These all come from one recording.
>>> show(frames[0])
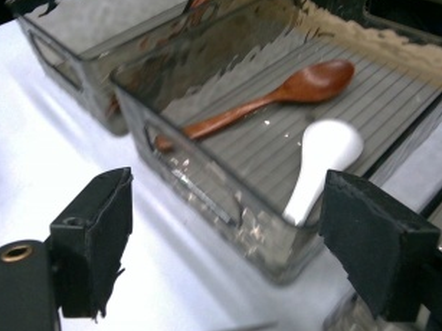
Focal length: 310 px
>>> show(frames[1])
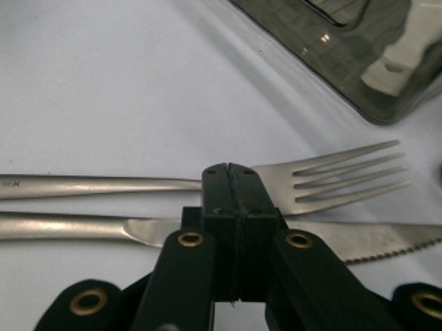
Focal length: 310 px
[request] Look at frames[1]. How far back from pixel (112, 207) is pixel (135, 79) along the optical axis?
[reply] 0.033 meters
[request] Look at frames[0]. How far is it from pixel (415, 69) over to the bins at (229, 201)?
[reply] 0.249 meters
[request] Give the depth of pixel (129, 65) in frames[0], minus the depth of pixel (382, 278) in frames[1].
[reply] 0.084 meters
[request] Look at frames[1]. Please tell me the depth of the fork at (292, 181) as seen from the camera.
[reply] 0.131 meters
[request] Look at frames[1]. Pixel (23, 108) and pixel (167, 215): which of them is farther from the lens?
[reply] Pixel (23, 108)
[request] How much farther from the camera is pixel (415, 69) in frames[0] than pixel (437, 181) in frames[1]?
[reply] 0.167 meters
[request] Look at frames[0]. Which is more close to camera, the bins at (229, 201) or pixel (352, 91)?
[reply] The bins at (229, 201)
